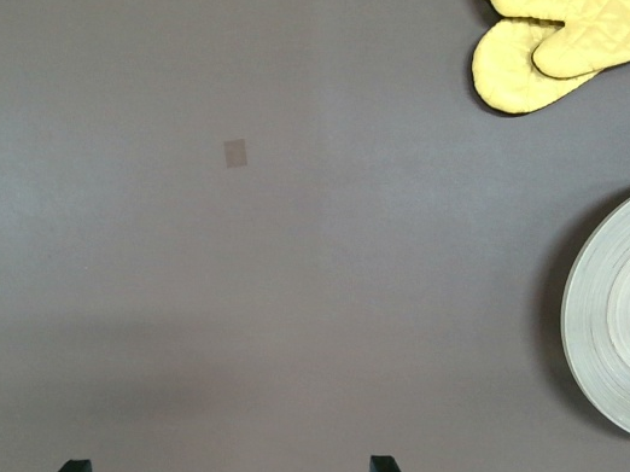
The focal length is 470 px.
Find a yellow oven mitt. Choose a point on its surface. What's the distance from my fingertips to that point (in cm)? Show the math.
Where the fingertips would meet: at (233, 467), depth ≈ 16.4 cm
Yellow oven mitt: at (509, 85), depth ≈ 48.7 cm
Forward = object depth - fingertip depth = 48.7 - 16.4 = 32.3 cm
Right of the fingertips ≈ 27.0 cm
Down from the fingertips ≈ -27.8 cm
Distance = √(forward² + right² + down²) = √(32.3² + 27.0² + (-27.8)²) = 50.4 cm
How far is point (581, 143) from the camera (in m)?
0.504
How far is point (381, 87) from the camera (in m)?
0.511
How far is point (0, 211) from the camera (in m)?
0.553
